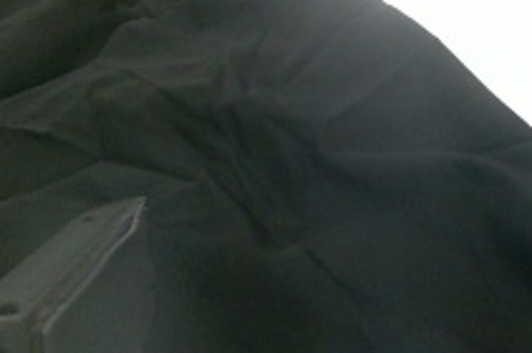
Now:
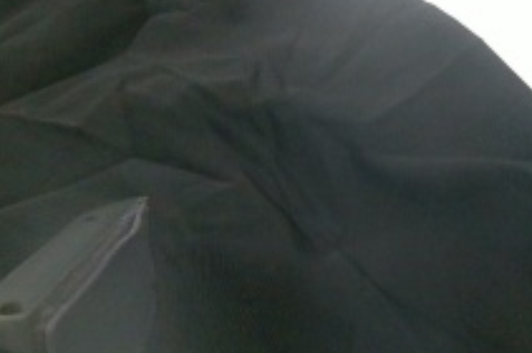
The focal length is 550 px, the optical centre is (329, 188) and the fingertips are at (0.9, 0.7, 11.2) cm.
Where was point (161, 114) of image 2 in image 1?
[129, 118]
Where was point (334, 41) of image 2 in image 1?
[295, 44]
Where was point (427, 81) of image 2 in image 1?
[384, 79]
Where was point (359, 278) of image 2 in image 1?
[317, 271]
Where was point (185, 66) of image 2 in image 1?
[152, 71]
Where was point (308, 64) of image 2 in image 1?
[270, 66]
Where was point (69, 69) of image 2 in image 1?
[39, 76]
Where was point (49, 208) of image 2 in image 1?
[18, 210]
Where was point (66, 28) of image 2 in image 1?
[39, 36]
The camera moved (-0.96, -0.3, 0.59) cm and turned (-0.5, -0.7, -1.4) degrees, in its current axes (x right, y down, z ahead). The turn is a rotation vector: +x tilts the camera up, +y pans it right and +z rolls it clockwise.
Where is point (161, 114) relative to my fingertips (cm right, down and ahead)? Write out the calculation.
Match in image 1: (129, 118)
Lens distortion: small
Corrected for the turn = (129, 118) rotated by (0.5, 0.7, 1.4) degrees = (138, 109)
Shift in x = 138 - 161 = -23 px
Pixels from centre = 138 - 329 = -191 px
Depth = (focal length * move right - pixels from centre * move ahead) / shift = (550 * (-0.96) - (-191) * 0.59) / (-23) = (-528 - (-112.69)) / (-23) = -415.31 / (-23) = 18.1 cm
Right of the camera = (x - centre x) * depth / focal length = (161 - 329) * 18.1 / 550 = -5.5 cm
Down from the camera = (y - centre y) * depth / focal length = (114 - 188) * 18.1 / 550 = -2.4 cm
Offset = (right, down, depth) - fingertips = (-5.5, -2.4, 18.1) - (0.9, 0.7, 11.2) = (-6.4, -3.1, 6.9) cm
Is that point where the fingertips would close? no
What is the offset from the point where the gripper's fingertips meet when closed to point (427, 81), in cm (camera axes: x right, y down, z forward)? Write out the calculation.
Match in image 1: (384, 79)
Lens distortion: small
Corrected for the turn = (384, 79) rotated by (0.5, 0.7, 1.4) degrees = (394, 75)
Shift in x = 394 - 427 = -33 px
Pixels from centre = 394 - 329 = 65 px
Depth = (focal length * move right - pixels from centre * move ahead) / shift = (550 * (-0.96) - 65 * 0.59) / (-33) = (-528 - 38.35) / (-33) = -566.35 / (-33) = 17.2 cm
Right of the camera = (x - centre x) * depth / focal length = (427 - 329) * 17.2 / 550 = 3.1 cm
Down from the camera = (y - centre y) * depth / focal length = (81 - 188) * 17.2 / 550 = -3.3 cm
Offset = (right, down, depth) - fingertips = (3.1, -3.3, 17.2) - (0.9, 0.7, 11.2) = (2.2, -4.0, 6.0) cm
Is that point where the fingertips would close? no
